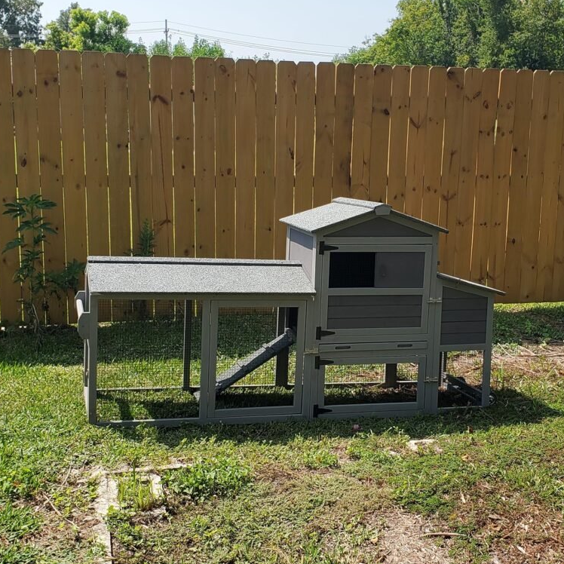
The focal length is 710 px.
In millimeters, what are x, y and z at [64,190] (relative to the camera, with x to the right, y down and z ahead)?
(-1928, -812, 6294)

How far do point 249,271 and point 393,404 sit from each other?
1.27 m

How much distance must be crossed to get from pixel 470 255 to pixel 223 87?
120 inches

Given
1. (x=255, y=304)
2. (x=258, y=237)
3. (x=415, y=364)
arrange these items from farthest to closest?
(x=258, y=237) > (x=415, y=364) > (x=255, y=304)

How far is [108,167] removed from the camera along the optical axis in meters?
6.38

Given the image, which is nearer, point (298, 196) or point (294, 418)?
point (294, 418)

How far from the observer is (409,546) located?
2.98 metres

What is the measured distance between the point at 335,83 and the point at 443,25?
54759 mm

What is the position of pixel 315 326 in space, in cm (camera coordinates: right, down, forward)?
(21, 28, 444)

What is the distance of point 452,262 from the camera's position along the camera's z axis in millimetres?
7335

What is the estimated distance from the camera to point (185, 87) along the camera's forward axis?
6.41 metres

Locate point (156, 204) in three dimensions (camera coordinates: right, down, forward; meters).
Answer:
(-1.15, -0.71, 6.51)

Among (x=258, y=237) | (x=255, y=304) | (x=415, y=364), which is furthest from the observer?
(x=258, y=237)

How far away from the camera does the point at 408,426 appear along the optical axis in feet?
14.4

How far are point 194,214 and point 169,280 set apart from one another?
2380 mm

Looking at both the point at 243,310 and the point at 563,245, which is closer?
the point at 243,310

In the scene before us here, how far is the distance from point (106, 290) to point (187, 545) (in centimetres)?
165

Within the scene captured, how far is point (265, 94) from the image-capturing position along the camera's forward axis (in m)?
6.59

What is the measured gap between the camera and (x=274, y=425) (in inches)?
172

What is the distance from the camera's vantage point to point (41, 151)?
619 centimetres

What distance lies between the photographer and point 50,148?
6217 mm

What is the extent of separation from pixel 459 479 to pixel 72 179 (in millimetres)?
4329
